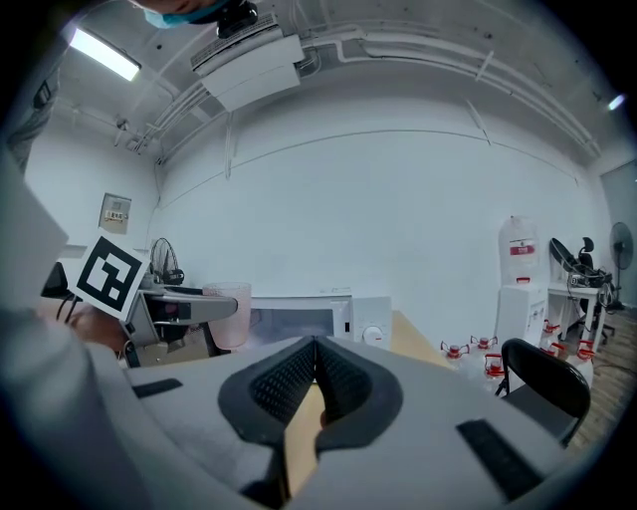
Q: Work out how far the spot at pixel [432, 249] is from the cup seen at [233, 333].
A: I get 109.7 cm.
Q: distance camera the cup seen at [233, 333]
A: The depth is 19.7 cm.
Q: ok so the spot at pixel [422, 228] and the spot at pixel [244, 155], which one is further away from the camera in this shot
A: I'd go with the spot at pixel [244, 155].
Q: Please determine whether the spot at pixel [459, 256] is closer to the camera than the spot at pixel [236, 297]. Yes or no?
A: no
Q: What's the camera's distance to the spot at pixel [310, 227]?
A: About 103.1 cm from the camera.
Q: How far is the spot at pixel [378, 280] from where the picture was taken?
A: Close to 92.0 cm.
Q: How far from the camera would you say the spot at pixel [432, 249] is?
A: I'd say 84.4 cm.
